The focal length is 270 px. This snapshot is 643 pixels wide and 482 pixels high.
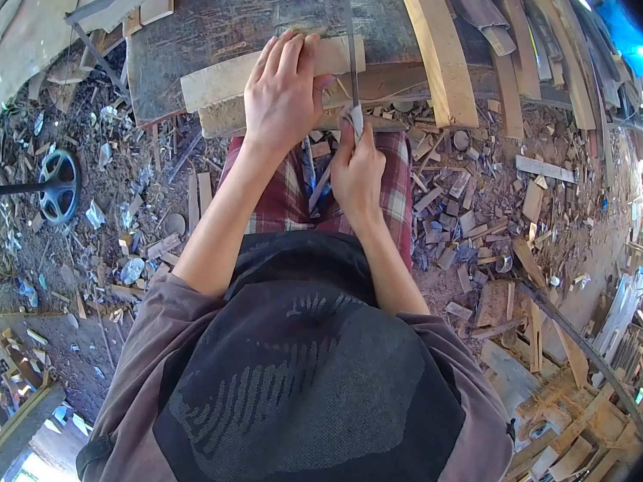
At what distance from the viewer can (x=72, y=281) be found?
93.1cm

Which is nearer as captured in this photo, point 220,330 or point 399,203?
point 220,330

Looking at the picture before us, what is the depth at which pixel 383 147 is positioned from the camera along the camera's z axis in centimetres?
51.1

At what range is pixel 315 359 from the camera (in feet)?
0.76

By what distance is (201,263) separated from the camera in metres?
0.28

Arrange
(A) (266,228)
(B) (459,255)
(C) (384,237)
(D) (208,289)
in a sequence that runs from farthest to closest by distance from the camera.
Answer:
(B) (459,255)
(A) (266,228)
(C) (384,237)
(D) (208,289)

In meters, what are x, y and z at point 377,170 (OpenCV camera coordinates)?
(0.070, -0.087, 0.317)

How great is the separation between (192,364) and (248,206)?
0.590ft

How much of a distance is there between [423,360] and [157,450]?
242 mm

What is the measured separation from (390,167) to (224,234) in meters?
0.35

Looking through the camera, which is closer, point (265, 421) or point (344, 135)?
point (265, 421)

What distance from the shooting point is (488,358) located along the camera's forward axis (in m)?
1.22

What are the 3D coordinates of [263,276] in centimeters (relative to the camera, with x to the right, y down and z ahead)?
(-7.8, 4.8, 35.5)

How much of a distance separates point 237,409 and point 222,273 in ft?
0.56

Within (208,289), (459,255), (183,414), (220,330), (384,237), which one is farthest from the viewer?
(459,255)

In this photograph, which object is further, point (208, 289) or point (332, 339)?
point (208, 289)

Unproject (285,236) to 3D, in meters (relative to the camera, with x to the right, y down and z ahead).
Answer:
(-0.056, -0.007, 0.415)

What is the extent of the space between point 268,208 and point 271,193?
0.03 m

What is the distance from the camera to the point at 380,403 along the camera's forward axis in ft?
0.59

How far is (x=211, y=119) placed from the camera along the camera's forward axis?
35.0 cm

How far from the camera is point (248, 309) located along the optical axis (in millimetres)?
261

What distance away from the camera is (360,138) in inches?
11.99

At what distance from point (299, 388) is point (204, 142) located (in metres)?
0.98
